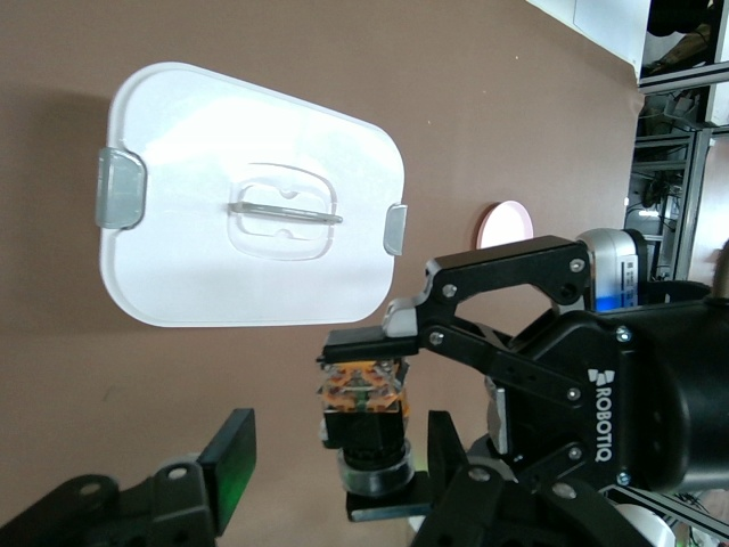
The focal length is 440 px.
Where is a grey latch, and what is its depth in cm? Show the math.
Position in the image: (122, 171)
Edges: (118, 228), (124, 150)
Apparent size = √((124 - 118)² + (228 - 150)²) = 78 px
Physical size ≈ 6.4 cm
Depth = focal length × physical size / apparent size = 440 × 6.4 / 78 = 36.1 cm
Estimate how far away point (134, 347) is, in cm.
53.3
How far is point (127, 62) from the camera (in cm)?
48.6
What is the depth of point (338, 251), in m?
0.51
